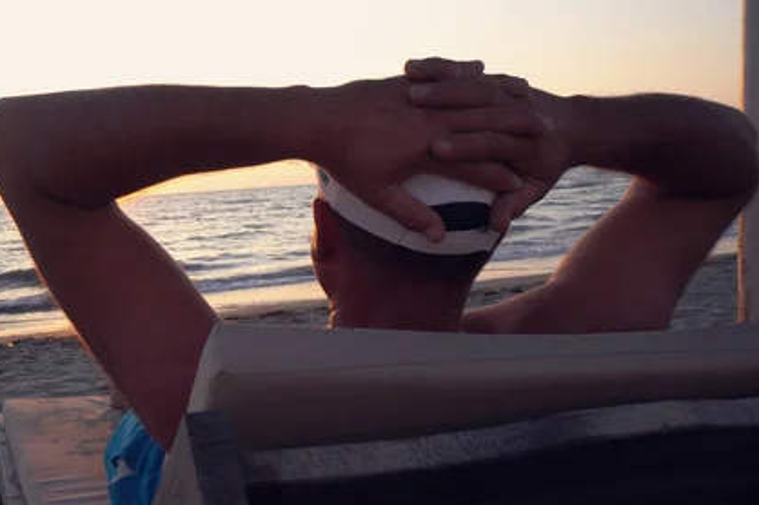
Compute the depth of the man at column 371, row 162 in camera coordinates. 40.8 inches
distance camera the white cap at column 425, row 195 42.4 inches
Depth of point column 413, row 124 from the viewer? 40.7 inches
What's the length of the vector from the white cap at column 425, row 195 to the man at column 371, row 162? 3.1 inches
